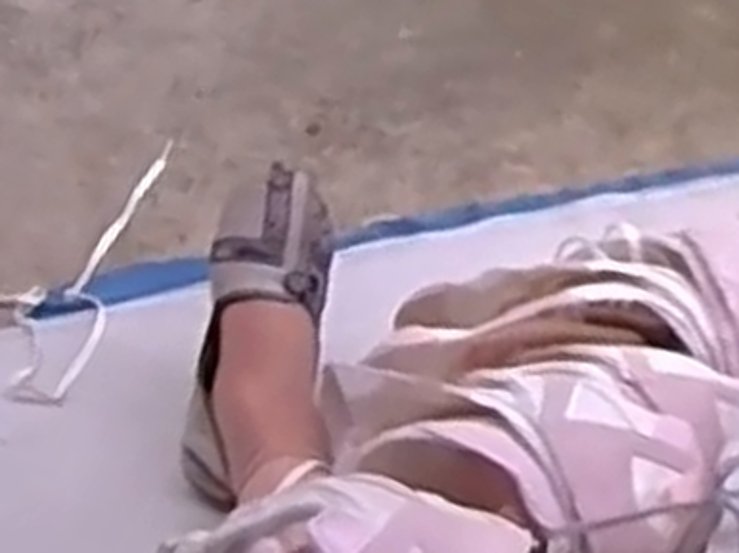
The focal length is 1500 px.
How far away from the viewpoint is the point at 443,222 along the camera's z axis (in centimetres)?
121.4

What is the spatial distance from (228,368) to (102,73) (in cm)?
42.9

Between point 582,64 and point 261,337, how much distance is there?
470 millimetres

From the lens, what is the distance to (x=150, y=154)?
4.145ft

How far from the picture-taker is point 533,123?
4.203 feet

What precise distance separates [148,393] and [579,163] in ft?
1.335

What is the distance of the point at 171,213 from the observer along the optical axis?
1234mm

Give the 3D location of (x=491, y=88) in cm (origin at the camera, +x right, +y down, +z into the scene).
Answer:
(10.5, -16.4, 130.8)

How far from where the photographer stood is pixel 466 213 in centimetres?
122.2

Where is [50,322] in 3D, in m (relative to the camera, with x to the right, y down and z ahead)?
(-0.251, 0.036, 1.167)

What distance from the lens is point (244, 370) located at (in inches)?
39.40

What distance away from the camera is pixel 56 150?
50.05 inches

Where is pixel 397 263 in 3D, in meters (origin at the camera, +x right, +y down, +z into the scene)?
(0.021, -0.011, 1.172)

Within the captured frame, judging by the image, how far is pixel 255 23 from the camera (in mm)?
1337

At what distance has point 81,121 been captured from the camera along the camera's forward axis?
1290 millimetres

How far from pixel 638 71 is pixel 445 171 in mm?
199

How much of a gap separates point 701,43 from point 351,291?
41.8 cm
